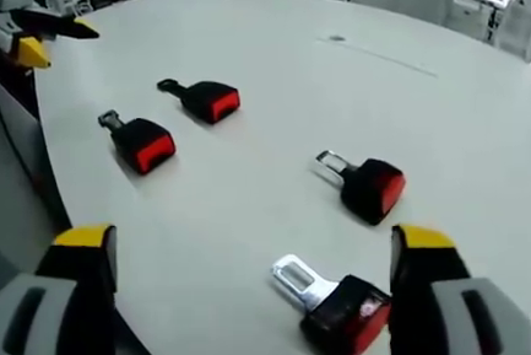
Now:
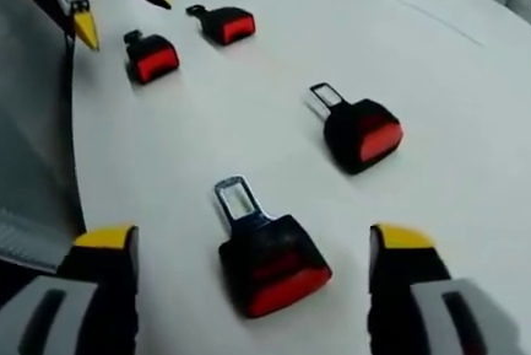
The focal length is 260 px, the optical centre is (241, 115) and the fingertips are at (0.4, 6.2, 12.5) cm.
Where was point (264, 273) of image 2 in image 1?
[352, 326]
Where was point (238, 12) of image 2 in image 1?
[221, 88]
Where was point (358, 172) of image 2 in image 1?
[379, 222]
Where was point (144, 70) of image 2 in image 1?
[143, 161]
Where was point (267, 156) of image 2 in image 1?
[297, 230]
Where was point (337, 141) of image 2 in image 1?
[357, 202]
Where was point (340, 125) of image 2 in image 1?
[356, 189]
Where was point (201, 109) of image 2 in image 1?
[216, 196]
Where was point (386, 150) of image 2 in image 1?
[397, 198]
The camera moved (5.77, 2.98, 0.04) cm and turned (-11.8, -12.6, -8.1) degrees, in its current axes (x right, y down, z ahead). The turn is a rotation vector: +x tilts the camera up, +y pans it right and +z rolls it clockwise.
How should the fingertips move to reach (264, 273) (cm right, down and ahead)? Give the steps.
Same point in image 1: (352, 326)
Lens distortion: too large to triangulate
Depth ≈ 10.6 cm
Right of the camera ≈ 1.1 cm
Down from the camera ≈ 7.4 cm
From the fingertips = (right, down, depth) − fingertips = (1.1, 7.4, 10.6) − (0.4, 6.2, 12.5) = (0.7, 1.2, -1.9) cm
Would the fingertips close on that exact spot? maybe
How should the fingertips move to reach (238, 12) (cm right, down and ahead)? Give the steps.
Same point in image 1: (221, 88)
Lens distortion: small
Without the rotation = (221, 88) rotated by (11.8, 12.6, 8.1) degrees = (287, 33)
Shift in x = 287 − 238 = 49 px
Pixels from centre = 287 − 241 = 46 px
Depth = (focal length × move right − pixels from centre × move ahead) ÷ shift = (260 × 5.77 − 46 × 0.04) ÷ 49 = (1500.2 − 1.84) ÷ 49 = 1498.36 ÷ 49 = 30.6 cm
Right of the camera ≈ -0.4 cm
Down from the camera ≈ -12.7 cm
From the fingertips = (right, down, depth) − fingertips = (-0.4, -12.7, 30.6) − (0.4, 6.2, 12.5) = (-0.8, -18.9, 18.1) cm
Would the fingertips close on that exact spot? no
